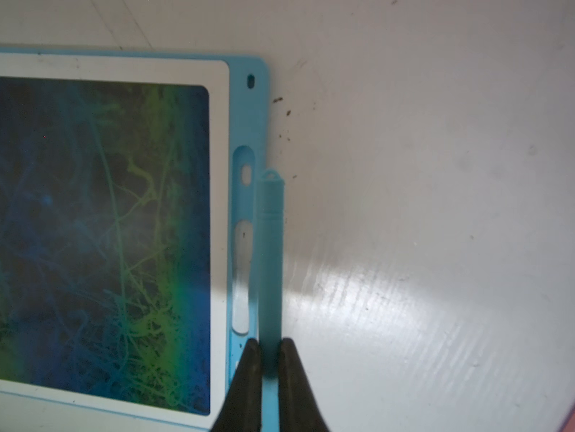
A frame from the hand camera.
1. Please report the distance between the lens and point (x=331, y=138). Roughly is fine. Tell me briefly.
10 cm from the camera.
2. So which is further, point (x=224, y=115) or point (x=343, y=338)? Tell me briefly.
Point (x=343, y=338) lies farther out.
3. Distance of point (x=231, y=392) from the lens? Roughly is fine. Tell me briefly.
Roughly 7 cm.
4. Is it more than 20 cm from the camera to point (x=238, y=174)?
No.
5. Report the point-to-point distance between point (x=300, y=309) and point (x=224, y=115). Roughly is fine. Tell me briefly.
Approximately 9 cm.
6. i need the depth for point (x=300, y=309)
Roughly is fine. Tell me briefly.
12 cm or so.
